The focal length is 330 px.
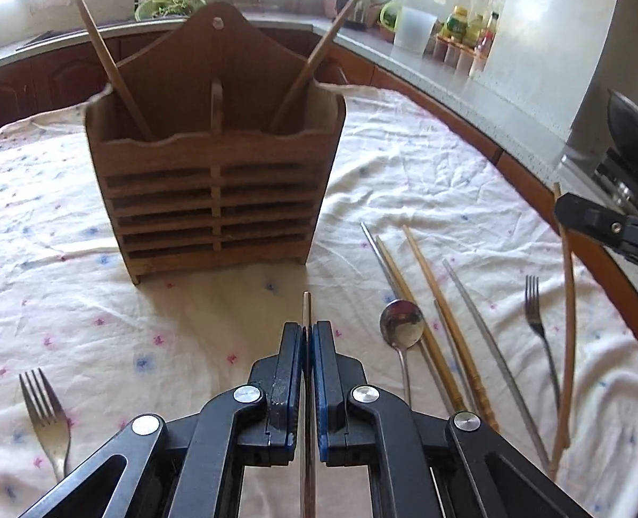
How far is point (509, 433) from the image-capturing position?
0.191m

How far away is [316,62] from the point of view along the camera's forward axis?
0.661 ft

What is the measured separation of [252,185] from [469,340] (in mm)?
208

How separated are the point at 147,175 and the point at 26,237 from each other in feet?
0.614

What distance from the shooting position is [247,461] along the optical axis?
0.222ft

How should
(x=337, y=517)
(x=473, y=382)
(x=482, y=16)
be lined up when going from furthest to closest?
(x=482, y=16)
(x=473, y=382)
(x=337, y=517)

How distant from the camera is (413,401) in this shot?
0.204m

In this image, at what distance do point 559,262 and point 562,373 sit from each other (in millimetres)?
175

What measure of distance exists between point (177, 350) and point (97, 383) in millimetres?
61

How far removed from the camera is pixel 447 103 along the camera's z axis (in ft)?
2.003

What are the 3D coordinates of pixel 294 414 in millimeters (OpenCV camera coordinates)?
(-6, 40, 77)

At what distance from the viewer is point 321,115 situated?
19.5cm

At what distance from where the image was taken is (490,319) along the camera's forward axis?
26.7cm

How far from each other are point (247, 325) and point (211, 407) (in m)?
0.149

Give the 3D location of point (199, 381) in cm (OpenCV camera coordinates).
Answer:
(-7.3, 7.7, 18.5)

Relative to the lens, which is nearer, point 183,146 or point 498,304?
point 183,146

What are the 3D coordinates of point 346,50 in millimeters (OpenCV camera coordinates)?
(96, -657, 891)

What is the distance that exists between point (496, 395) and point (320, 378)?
0.663 feet

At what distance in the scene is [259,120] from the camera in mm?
220

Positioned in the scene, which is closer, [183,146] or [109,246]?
[183,146]

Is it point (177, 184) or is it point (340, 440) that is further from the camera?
point (177, 184)

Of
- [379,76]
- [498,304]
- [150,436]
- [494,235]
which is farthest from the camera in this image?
[379,76]

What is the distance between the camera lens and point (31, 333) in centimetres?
16.6
